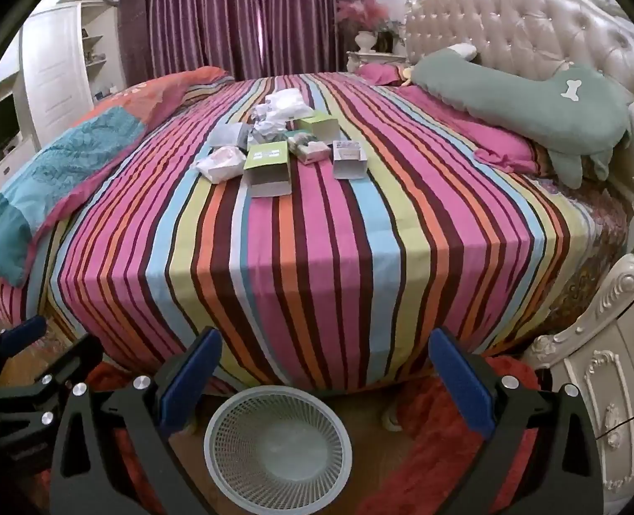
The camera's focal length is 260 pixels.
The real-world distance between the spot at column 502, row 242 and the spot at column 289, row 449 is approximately 611 millimetres.
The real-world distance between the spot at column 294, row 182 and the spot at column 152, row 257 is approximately 220 millimetres.
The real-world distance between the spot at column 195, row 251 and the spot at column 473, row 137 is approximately 597 millimetres.
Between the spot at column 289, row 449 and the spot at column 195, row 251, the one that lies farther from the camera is the spot at column 289, row 449.
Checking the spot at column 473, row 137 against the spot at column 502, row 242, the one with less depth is the spot at column 502, row 242.
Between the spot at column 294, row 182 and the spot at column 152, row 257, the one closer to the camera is the spot at column 152, row 257.
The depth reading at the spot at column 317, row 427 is 503 millimetres.
